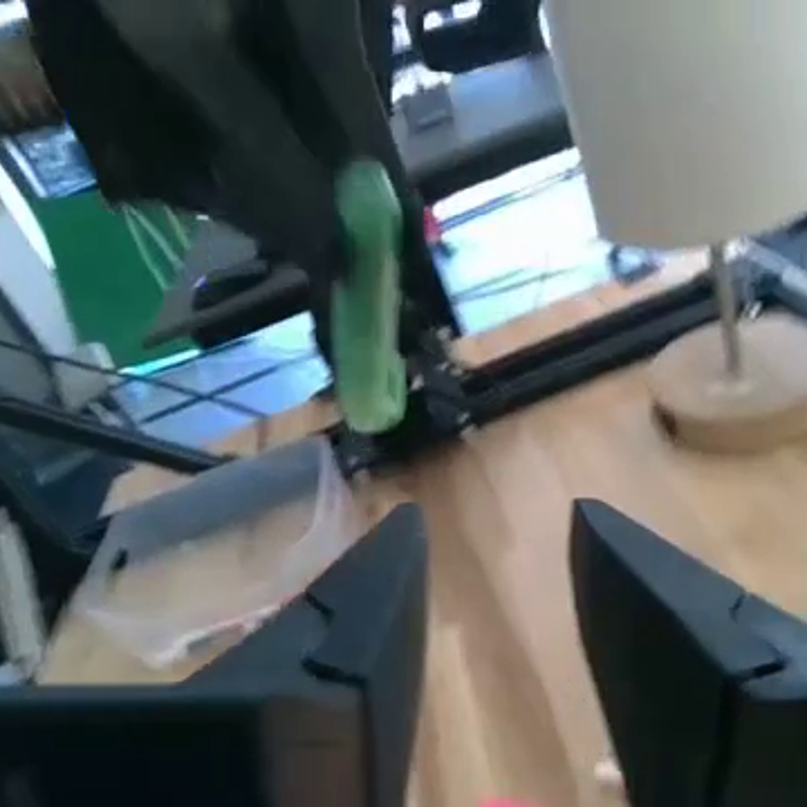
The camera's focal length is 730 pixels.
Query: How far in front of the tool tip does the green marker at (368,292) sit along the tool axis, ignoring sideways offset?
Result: 3.9 cm.
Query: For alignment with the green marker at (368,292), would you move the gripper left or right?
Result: Left.
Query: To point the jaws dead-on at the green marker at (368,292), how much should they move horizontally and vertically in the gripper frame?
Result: Left by 2.4 cm, up by 2.8 cm.
